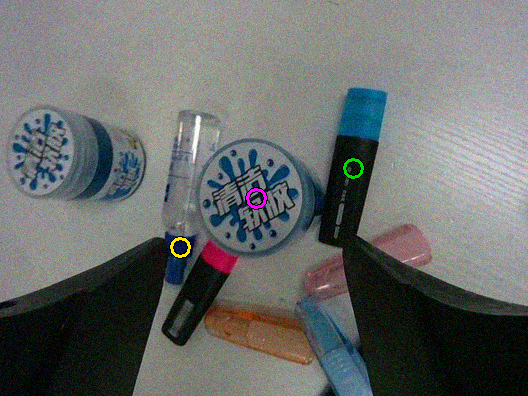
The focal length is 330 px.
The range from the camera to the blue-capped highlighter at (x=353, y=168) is 210 millimeters.
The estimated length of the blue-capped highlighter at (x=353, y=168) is 104 millimeters.
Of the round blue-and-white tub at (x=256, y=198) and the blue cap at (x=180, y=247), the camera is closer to the round blue-and-white tub.
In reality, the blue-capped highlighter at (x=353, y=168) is 26 millimeters wide.
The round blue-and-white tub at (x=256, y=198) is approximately 65 millimeters in width.
